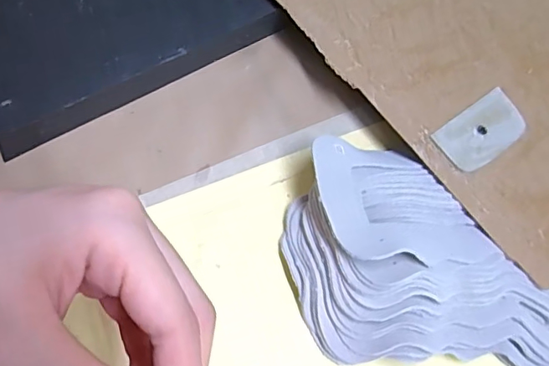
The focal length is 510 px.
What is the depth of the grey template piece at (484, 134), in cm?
27.7
